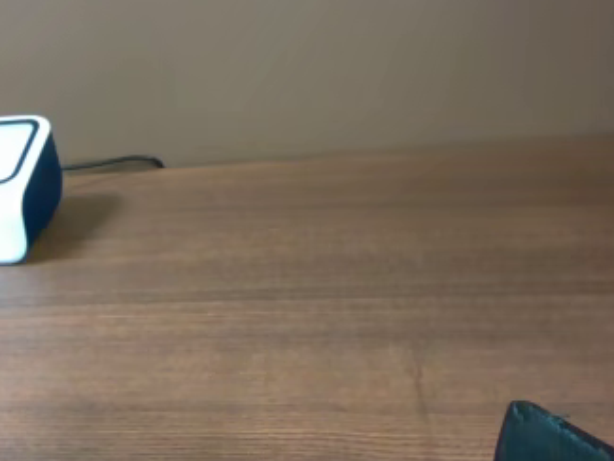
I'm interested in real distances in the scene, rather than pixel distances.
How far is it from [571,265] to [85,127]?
17.28 inches

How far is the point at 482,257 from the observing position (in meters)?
0.451

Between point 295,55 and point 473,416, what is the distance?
36.2cm

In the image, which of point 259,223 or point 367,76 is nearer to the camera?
point 259,223

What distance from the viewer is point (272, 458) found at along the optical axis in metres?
0.305

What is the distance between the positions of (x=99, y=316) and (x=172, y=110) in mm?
254

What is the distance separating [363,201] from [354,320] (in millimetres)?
159

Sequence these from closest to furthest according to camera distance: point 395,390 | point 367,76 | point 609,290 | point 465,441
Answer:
point 465,441 < point 395,390 < point 609,290 < point 367,76

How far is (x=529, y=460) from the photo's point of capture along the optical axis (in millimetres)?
94

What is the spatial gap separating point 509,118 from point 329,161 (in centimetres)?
17.4

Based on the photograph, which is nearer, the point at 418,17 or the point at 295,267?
the point at 295,267

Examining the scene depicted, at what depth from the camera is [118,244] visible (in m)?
0.486

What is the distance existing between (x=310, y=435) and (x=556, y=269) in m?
0.213

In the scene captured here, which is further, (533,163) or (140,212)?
(533,163)

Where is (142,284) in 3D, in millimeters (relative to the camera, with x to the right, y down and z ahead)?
(-120, 40, 437)

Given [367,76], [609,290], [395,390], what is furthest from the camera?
[367,76]

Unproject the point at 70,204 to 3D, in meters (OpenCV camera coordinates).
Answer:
(-0.222, -0.024, 0.550)

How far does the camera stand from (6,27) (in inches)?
20.85

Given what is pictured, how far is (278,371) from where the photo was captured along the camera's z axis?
0.357m

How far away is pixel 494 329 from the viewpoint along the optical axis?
0.385m

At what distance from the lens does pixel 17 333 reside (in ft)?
1.282

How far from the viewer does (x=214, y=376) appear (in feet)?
1.159

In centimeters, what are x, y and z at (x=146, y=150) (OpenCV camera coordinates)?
(-16.4, -8.2, 60.6)
